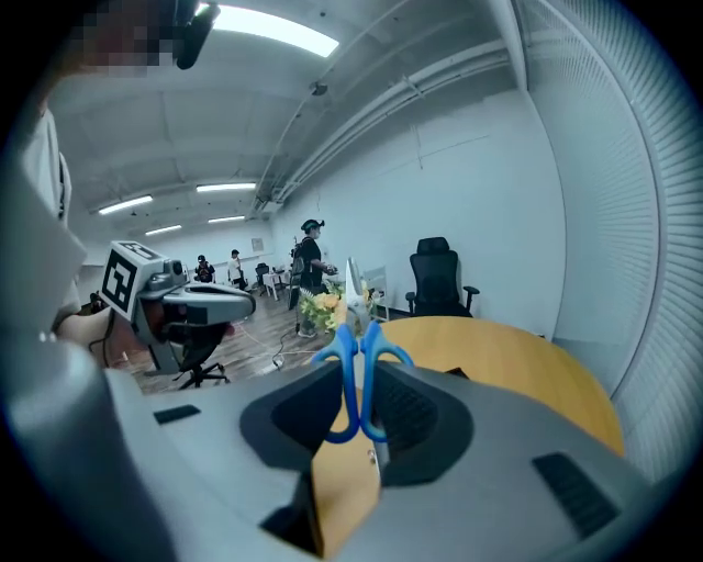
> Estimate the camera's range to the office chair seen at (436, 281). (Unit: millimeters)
around 1692 millimeters
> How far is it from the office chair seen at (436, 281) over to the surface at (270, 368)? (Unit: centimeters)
around 203 centimeters
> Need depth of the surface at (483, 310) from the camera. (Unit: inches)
around 62 inches
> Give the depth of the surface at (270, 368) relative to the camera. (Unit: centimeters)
around 156 centimeters
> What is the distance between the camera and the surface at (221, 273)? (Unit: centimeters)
around 514 centimeters
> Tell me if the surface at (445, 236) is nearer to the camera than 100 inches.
yes
